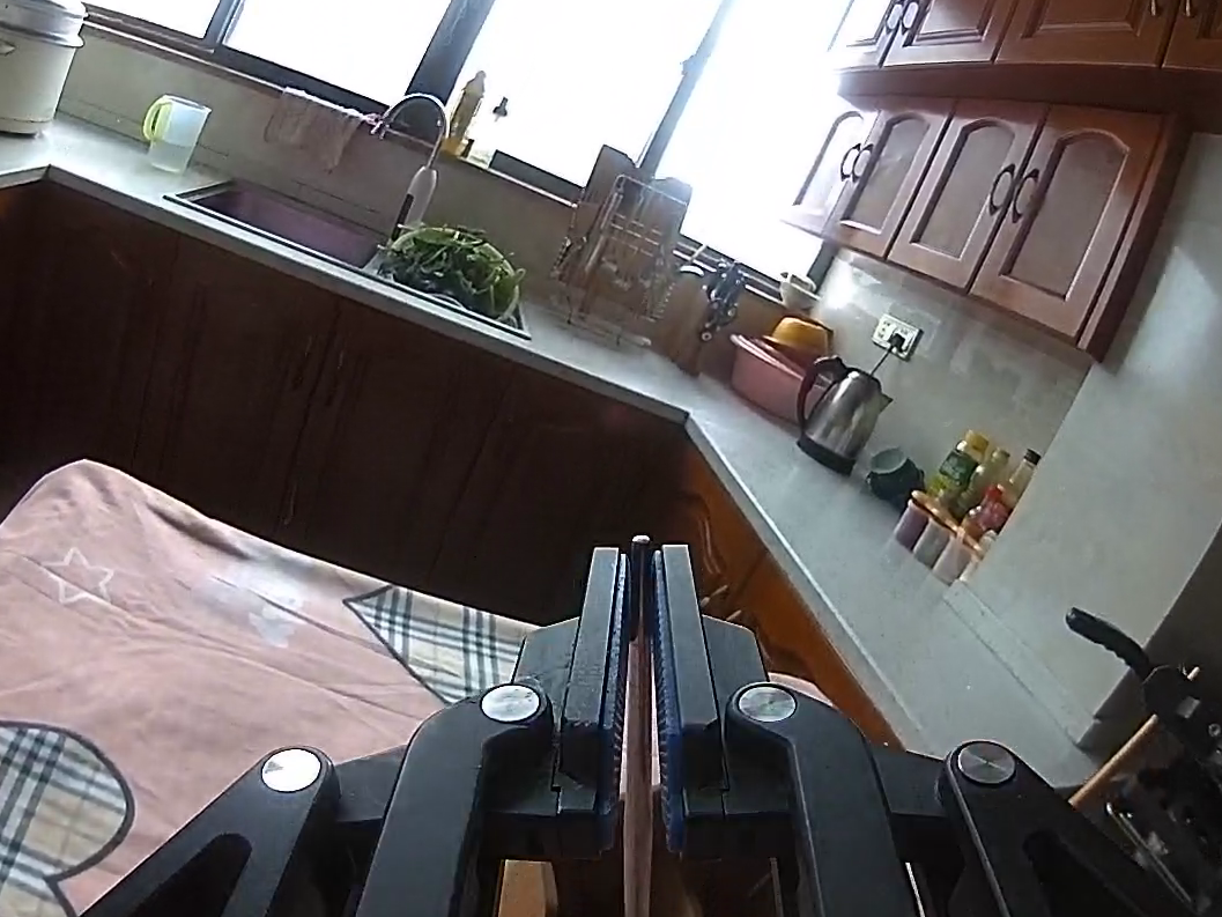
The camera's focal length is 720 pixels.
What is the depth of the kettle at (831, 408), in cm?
170.9
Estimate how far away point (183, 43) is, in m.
1.565
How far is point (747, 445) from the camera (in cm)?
142.2
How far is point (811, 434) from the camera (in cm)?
162.0
